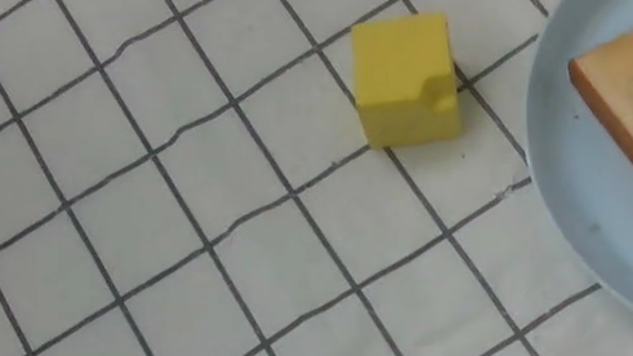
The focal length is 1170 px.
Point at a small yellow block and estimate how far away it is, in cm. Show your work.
Location: (402, 47)
Edge pixels: (395, 20), (412, 143)
Span in the image = √((412 - 395)² + (143 - 20)²) = 124 px
Real span ≈ 4.5 cm
Distance = focal length · real span / span in the image = 1170 · 4.5 / 124 = 42.5 cm
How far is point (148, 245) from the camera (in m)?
0.455
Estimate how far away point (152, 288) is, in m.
0.449
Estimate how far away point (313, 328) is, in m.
0.430
